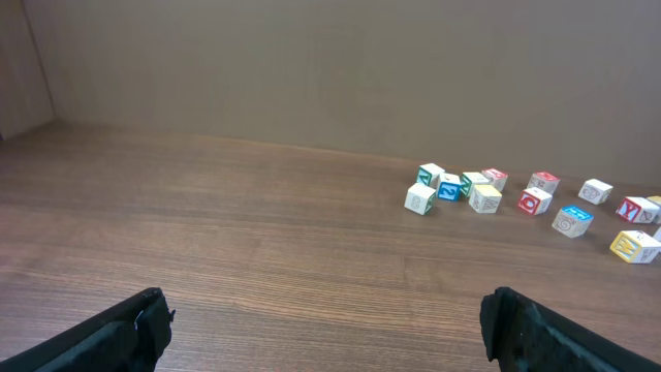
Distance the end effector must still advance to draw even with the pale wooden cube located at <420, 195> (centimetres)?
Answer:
33
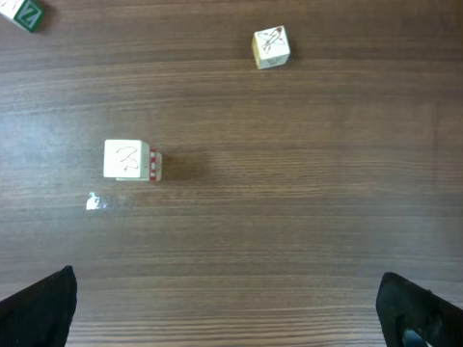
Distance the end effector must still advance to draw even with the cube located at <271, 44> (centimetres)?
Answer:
27
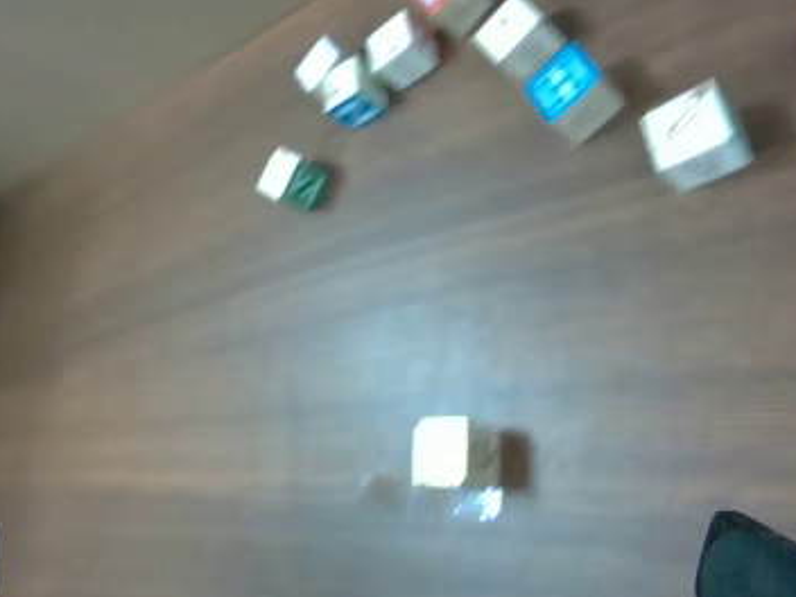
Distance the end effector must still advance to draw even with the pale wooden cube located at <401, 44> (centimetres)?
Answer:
41
